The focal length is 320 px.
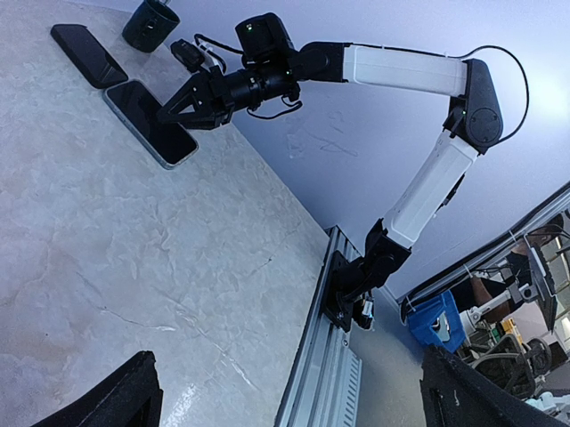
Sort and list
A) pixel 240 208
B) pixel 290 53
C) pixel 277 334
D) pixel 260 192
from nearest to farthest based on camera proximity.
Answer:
1. pixel 277 334
2. pixel 290 53
3. pixel 240 208
4. pixel 260 192

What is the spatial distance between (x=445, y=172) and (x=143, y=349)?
437mm

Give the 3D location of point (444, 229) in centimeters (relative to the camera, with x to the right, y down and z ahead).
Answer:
(38.4, 3.6, 69.5)

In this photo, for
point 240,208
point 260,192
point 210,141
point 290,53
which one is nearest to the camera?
point 290,53

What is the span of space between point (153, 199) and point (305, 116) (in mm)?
445

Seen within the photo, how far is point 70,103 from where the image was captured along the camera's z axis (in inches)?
11.95

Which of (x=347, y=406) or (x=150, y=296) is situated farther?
(x=347, y=406)

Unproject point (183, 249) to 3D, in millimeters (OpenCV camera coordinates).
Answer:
(-113, 39, 334)

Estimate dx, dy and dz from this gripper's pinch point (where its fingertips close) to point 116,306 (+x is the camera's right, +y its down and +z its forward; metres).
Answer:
(-0.143, 0.027, 0.136)

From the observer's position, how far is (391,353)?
58.0 cm

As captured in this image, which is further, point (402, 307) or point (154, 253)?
point (402, 307)

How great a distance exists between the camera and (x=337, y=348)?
444 millimetres

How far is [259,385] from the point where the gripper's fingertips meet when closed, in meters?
0.24

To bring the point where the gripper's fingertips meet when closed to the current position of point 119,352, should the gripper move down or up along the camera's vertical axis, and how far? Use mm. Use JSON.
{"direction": "down", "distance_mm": 59}

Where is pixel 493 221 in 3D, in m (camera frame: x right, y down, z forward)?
(0.508, 0.017, 0.654)

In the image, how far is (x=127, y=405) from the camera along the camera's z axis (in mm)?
72

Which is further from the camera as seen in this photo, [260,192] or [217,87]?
[260,192]

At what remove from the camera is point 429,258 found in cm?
73.0

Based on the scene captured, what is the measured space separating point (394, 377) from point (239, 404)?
1.283ft

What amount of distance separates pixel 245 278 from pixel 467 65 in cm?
41.7

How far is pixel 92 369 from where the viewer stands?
181mm

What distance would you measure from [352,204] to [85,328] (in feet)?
2.07

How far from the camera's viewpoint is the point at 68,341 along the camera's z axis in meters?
0.18

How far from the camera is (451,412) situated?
0.242 feet

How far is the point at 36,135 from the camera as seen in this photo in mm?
244

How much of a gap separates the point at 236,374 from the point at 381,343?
38.4cm

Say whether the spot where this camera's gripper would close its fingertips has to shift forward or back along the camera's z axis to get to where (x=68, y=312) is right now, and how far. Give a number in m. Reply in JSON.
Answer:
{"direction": "forward", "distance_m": 0.098}
